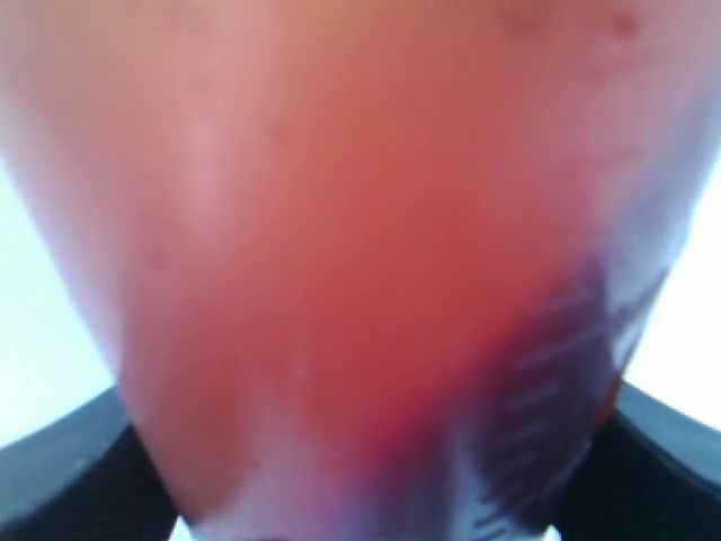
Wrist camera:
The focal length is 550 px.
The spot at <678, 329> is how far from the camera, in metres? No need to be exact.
approximately 0.41 metres
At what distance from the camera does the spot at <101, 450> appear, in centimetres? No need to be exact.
approximately 7 centimetres
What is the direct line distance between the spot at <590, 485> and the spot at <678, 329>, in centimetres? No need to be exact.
approximately 38 centimetres
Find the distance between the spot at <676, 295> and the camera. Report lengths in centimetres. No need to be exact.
approximately 41 centimetres
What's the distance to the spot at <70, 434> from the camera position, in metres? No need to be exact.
approximately 0.08 metres
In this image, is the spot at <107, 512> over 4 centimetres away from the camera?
yes
